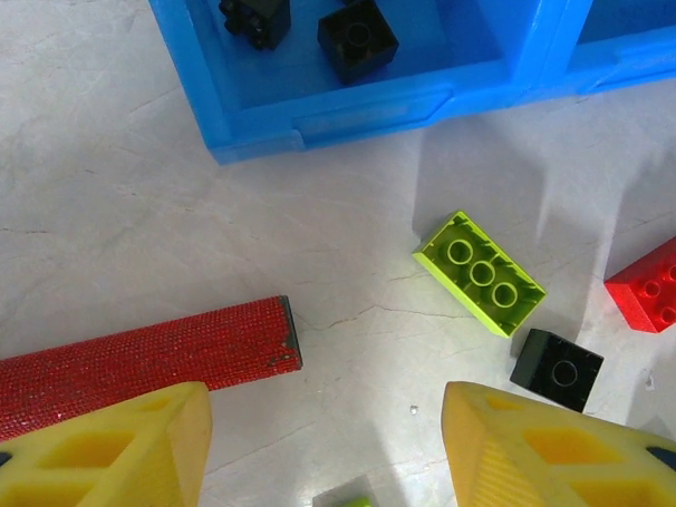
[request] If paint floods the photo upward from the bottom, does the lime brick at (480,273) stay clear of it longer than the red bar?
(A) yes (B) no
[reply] (A)
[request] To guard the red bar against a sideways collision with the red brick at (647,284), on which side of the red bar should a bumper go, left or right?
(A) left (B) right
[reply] (B)
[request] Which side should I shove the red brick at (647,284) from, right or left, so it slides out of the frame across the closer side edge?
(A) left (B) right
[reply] (A)
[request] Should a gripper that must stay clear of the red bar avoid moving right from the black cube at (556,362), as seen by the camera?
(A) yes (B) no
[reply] (B)
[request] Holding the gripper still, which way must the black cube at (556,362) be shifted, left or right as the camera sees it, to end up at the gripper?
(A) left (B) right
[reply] (A)
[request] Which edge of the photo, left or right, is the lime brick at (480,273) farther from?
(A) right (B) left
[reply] (B)
